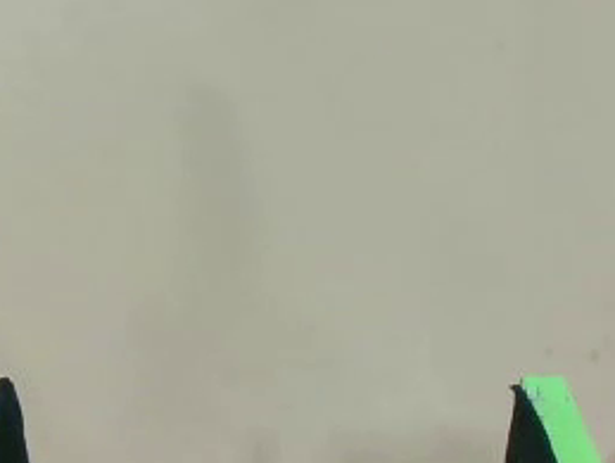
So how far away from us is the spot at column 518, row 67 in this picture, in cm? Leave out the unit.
50.4
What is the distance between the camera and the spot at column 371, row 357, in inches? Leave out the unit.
18.4
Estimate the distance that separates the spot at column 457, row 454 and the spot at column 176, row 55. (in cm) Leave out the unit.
29.0
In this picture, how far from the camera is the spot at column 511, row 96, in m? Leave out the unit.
0.500
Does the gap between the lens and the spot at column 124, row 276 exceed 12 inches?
Yes
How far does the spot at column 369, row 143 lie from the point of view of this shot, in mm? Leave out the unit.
499
